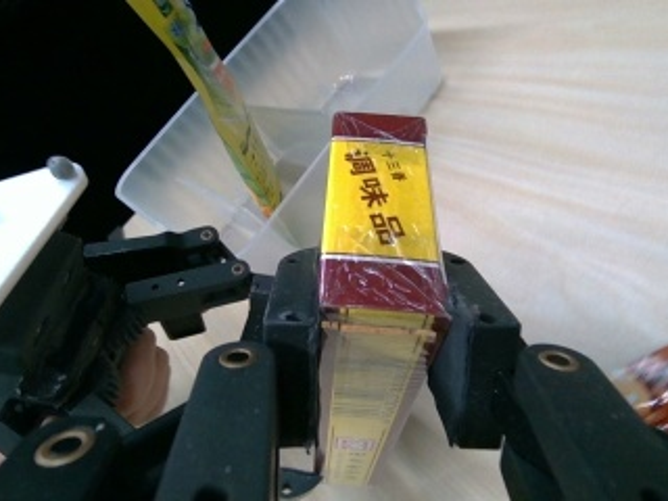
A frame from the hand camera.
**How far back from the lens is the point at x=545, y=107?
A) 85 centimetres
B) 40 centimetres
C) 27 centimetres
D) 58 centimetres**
C)

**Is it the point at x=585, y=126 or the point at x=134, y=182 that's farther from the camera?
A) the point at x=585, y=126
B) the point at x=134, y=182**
B)

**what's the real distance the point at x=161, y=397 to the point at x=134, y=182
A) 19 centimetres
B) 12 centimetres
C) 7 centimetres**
A)

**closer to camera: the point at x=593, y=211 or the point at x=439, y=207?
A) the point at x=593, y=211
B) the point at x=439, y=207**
A)

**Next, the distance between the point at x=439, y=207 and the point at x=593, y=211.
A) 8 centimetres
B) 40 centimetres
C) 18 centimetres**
A)

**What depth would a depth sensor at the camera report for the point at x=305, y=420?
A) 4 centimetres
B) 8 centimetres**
B)

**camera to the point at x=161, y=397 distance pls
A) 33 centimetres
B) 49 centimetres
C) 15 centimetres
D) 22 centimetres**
D)

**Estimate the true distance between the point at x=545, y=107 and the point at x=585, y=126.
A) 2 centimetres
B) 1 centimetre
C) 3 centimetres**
C)

